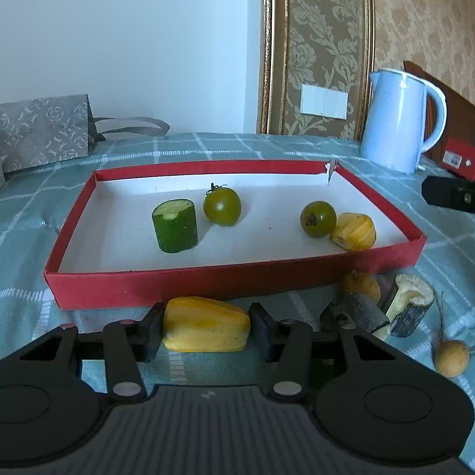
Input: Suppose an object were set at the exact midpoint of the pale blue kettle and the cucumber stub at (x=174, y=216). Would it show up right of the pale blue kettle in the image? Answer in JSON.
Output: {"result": "no"}
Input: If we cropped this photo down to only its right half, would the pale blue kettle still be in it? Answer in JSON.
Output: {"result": "yes"}
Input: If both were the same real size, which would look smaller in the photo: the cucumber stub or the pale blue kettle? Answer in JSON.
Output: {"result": "the pale blue kettle"}
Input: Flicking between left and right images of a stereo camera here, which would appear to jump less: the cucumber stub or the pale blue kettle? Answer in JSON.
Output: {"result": "the pale blue kettle"}
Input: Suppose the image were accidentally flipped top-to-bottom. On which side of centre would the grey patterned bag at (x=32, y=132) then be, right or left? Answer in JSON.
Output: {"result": "left"}
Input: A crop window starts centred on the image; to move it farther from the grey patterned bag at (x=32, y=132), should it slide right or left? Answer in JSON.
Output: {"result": "right"}
